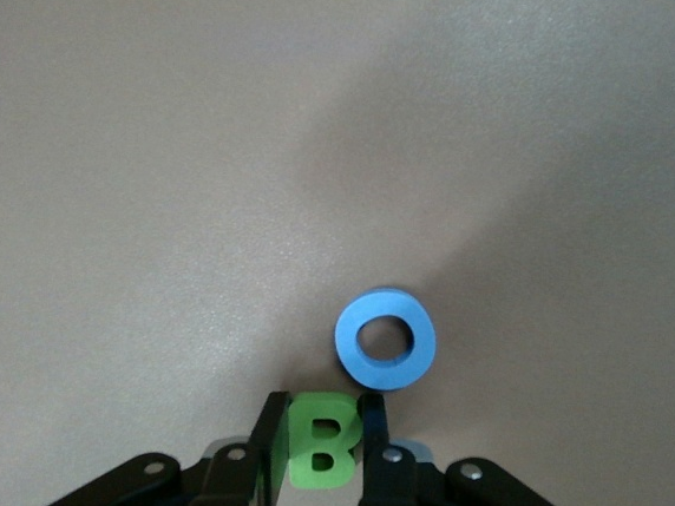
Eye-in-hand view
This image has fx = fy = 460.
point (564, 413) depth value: 15.0 cm
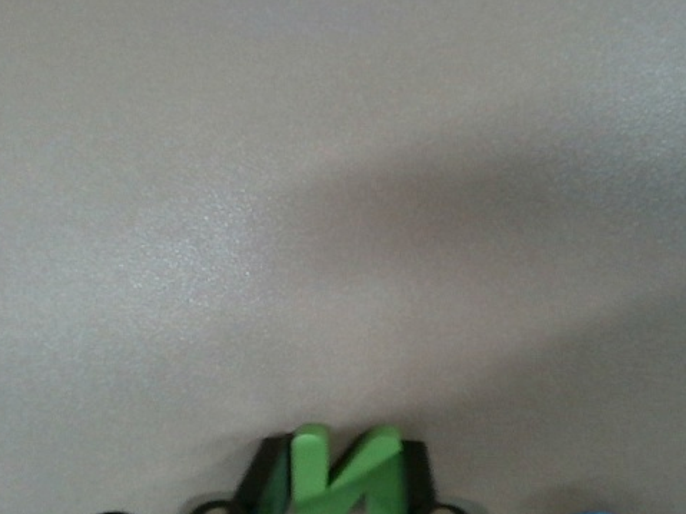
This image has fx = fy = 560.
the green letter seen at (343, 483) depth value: 14.7 cm
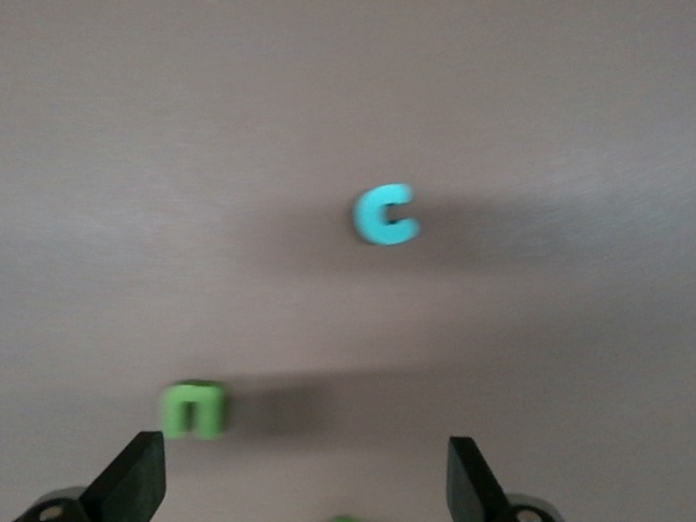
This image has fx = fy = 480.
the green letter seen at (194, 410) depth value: 20.9 cm
